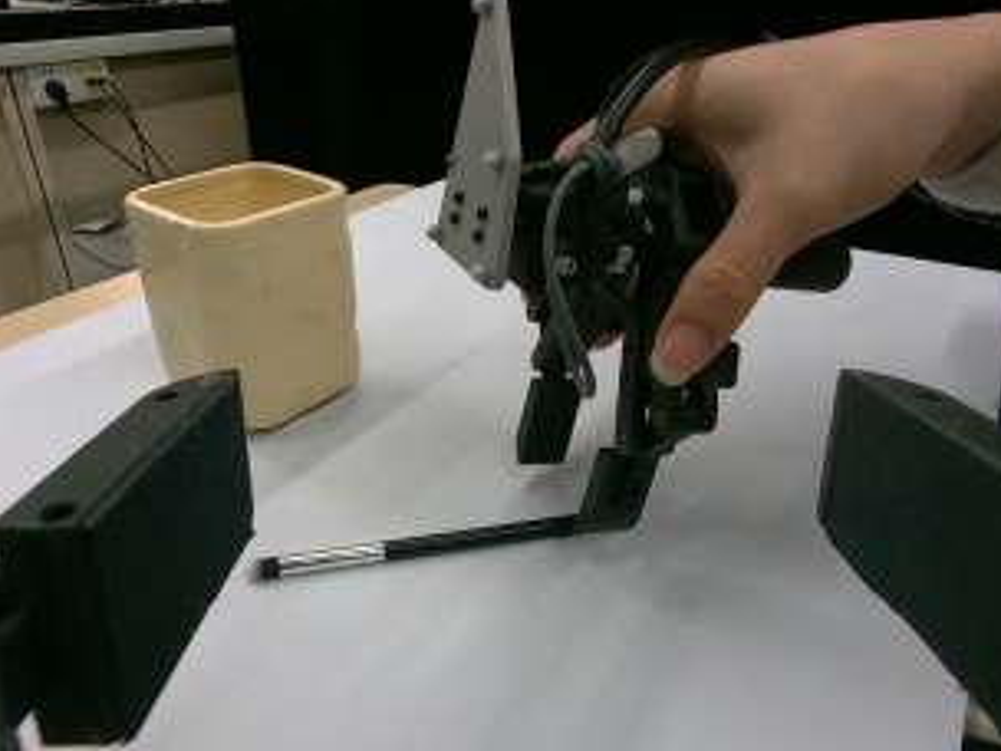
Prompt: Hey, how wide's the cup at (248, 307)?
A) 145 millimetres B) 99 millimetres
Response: B)

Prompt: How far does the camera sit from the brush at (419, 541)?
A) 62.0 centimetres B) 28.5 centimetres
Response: B)

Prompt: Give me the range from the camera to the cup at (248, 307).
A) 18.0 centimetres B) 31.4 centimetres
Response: B)

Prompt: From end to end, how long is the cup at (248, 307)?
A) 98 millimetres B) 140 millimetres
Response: B)

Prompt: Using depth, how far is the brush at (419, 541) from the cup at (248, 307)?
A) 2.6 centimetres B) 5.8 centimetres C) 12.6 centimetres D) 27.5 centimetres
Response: C)

